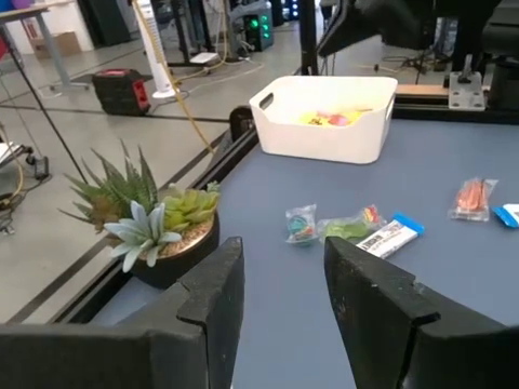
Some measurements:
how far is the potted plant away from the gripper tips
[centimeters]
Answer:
19.9
